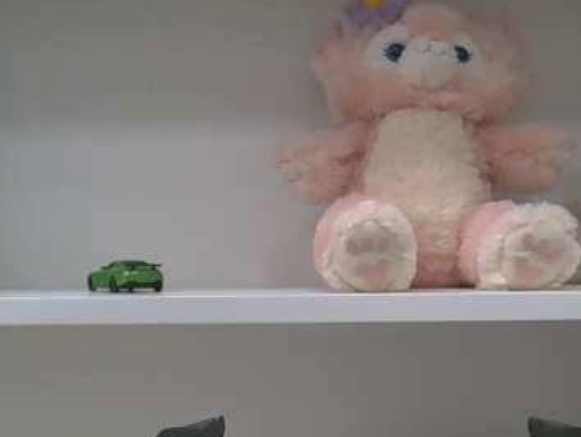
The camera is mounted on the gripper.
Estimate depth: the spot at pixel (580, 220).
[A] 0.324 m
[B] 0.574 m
[B] 0.574 m

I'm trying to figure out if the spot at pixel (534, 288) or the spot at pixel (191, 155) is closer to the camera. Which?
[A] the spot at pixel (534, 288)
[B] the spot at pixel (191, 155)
[A] the spot at pixel (534, 288)

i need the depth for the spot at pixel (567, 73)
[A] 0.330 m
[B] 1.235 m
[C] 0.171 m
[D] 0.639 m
[D] 0.639 m

